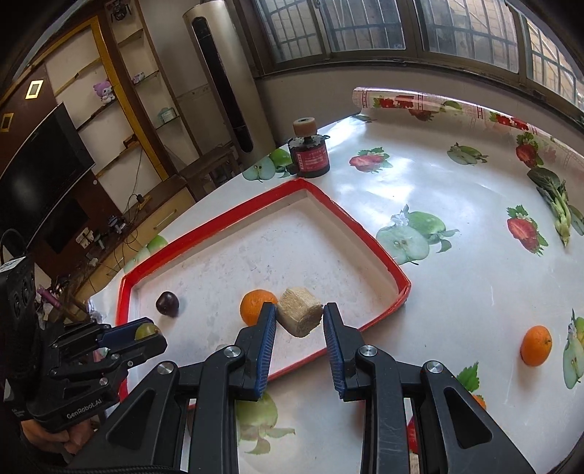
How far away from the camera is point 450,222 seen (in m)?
0.219

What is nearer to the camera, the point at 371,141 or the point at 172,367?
the point at 172,367

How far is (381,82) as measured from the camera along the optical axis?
3.151 ft

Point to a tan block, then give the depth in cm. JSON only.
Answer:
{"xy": [300, 311], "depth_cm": 11.5}

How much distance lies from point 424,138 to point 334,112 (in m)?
1.274

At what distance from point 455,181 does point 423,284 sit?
0.193 m

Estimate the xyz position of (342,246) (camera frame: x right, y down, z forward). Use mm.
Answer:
(48, -5, 235)

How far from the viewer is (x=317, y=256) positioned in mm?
233

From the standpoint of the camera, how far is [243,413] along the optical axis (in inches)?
5.79

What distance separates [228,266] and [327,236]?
120 mm

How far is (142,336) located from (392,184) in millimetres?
341

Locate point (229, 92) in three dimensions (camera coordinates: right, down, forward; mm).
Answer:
(-542, -1259, 1390)

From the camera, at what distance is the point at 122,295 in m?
0.233

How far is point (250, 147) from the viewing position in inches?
70.22

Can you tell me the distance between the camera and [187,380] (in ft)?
0.201

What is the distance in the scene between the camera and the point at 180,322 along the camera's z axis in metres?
0.217

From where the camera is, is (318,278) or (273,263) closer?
(318,278)

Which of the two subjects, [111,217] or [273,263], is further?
[111,217]
